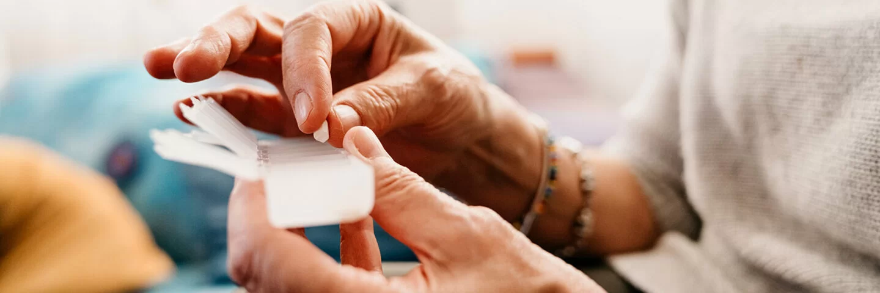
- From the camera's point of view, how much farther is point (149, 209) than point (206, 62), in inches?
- ~9.0 inches
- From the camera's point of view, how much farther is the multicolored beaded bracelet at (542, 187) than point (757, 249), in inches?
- ~1.9 inches
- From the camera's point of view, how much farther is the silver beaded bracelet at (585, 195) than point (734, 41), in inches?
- ~1.8 inches
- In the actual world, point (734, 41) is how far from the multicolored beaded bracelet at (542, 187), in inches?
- ~4.2 inches
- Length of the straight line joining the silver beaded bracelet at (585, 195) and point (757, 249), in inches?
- ~3.3 inches
